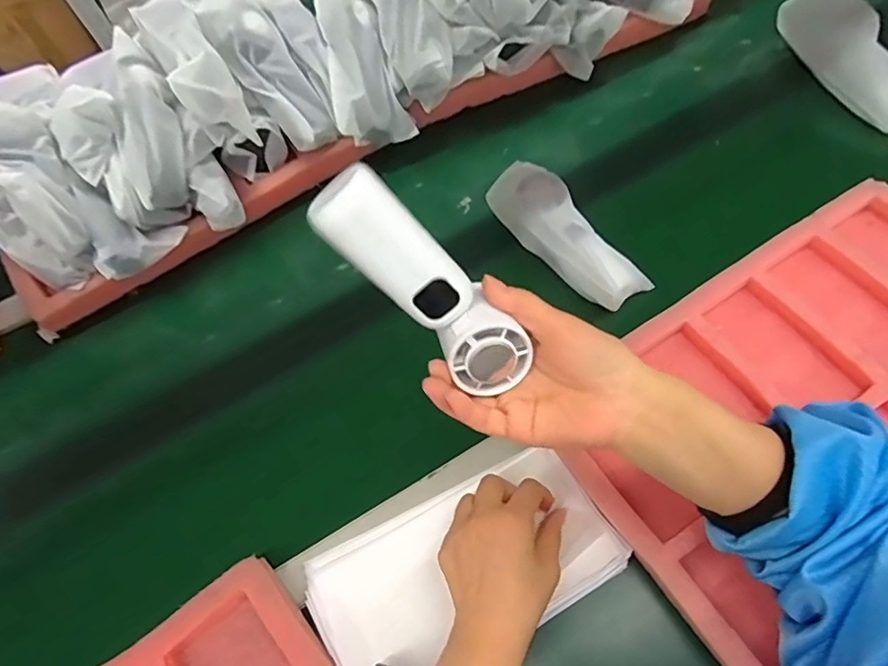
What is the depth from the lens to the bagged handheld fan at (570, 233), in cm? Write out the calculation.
Opposite edges: (502, 171), (624, 302)
True size across the view ≈ 18.0 cm
Size in the image = √((624 − 502)² + (302 − 171)²) = 179 px
Focal length ≈ 530 px
Depth = focal length × true size ÷ size in the image = 530 × 18.0 ÷ 179 = 53.3 cm
